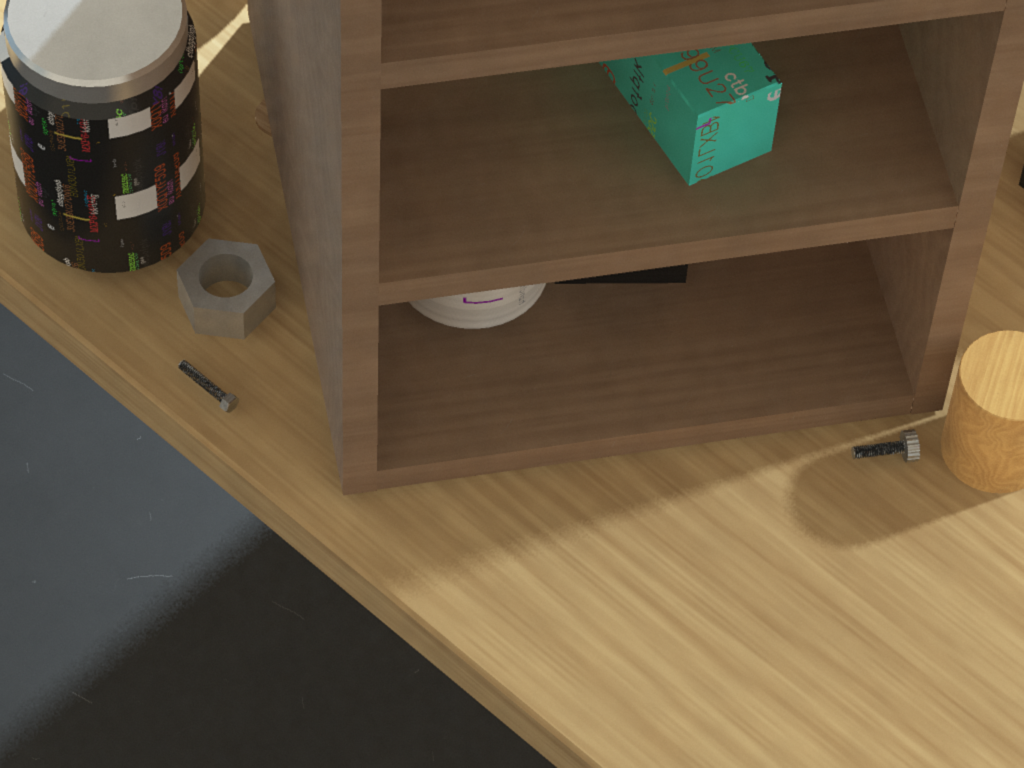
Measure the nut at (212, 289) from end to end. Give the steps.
Real size ~ 4.3 cm
Edges: (178, 289), (274, 289)
Size in pixels = 274 - 178 = 96 px
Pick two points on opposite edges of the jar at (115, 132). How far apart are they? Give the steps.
Real size ~ 8.3 cm
Edges: (10, 139), (201, 128)
Size in pixels = sqrt((201 - 10)**2 + (139 - 128)**2) = 191 px
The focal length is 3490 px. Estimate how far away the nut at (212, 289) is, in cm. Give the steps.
Depth = focal length * real size / size in pixels = 3490 * 4.3 / 96 = 156.3 cm
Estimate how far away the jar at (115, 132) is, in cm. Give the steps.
Depth = focal length * real size / size in pixels = 3490 * 8.3 / 191 = 151.7 cm
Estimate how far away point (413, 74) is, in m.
1.288
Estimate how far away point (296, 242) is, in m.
1.572
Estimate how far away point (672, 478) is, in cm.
152.8
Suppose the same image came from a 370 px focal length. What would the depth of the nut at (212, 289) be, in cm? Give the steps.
Depth = focal length * real size / size in pixels = 370 * 4.3 / 96 = 16.6 cm
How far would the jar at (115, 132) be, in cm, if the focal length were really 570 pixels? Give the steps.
Depth = focal length * real size / size in pixels = 570 * 8.3 / 191 = 24.8 cm
